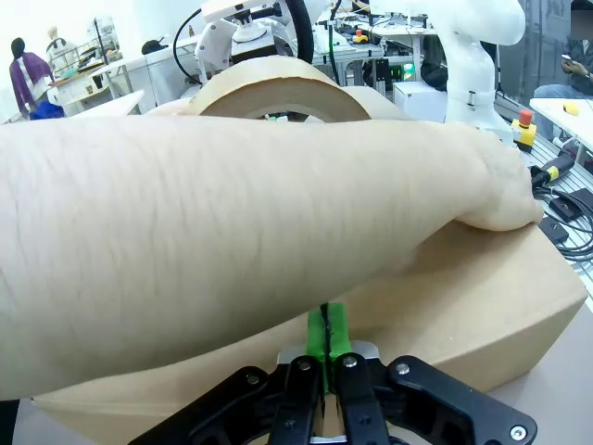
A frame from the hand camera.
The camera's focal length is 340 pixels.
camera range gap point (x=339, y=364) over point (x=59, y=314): 3 centimetres
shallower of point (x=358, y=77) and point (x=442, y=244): point (x=442, y=244)
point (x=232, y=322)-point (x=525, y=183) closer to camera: point (x=232, y=322)
